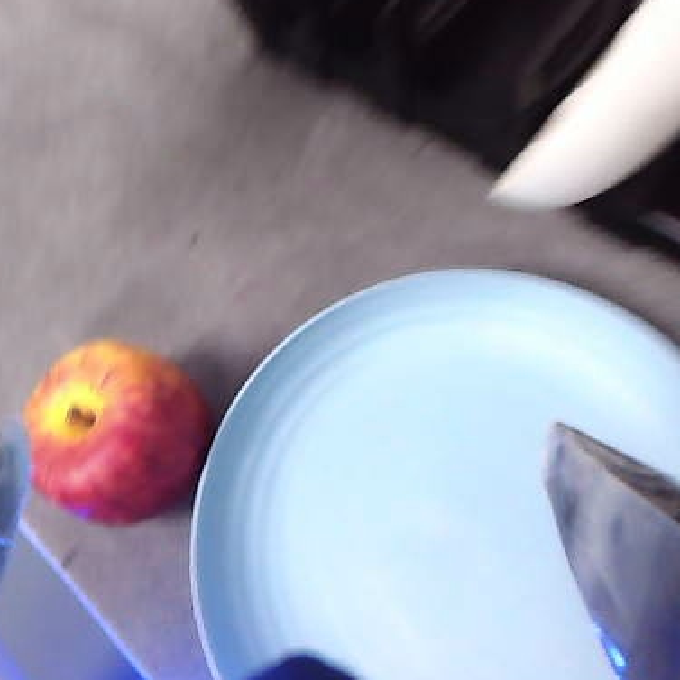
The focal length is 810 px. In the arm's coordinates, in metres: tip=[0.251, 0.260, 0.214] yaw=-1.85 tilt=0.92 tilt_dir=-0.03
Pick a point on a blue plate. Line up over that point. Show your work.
Blue plate: at (374, 534)
Going straight down, the gripper lands at: (445, 611)
Gap right in the picture ≈ -0.026 m
Gap up in the picture ≈ 0.028 m
Picture right, in the arm's axes = (cos(yaw), sin(yaw)) = (cos(-1.85), sin(-1.85)) = (-0.276, -0.961)
Picture up, in the arm's axes = (-sin(yaw), cos(yaw)) = (0.961, -0.276)
Move = gap right × picture right + gap up × picture up = -0.026 × (-0.276, -0.961) + 0.028 × (0.961, -0.276) = (0.034, 0.017) m
Goal = tip + move = (0.251, 0.260) + (0.034, 0.017) = (0.285, 0.277) m
Distance to move = √(0.034² + 0.017²) = 0.038 m
Already lined up (within 0.02 m)? 0.038 ≥ 0.02, so no
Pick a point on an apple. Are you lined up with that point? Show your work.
Apple: at (118, 419)
Going straight down, the gripper lands at: (445, 611)
Gap right in the picture ≈ -0.111 m
Gap up in the picture ≈ 0.063 m
Picture right, in the arm's axes = (cos(yaw), sin(yaw)) = (cos(-1.85), sin(-1.85)) = (-0.276, -0.961)
Picture up, in the arm's axes = (-sin(yaw), cos(yaw)) = (0.961, -0.276)
Move = gap right × picture right + gap up × picture up = -0.111 × (-0.276, -0.961) + 0.063 × (0.961, -0.276) = (0.091, 0.089) m
Goal = tip + move = (0.251, 0.260) + (0.091, 0.089) = (0.342, 0.349) m
Distance to move = √(0.091² + 0.089²) = 0.127 m
Lined up (within 0.02 m)? 0.127 ≥ 0.02, so no
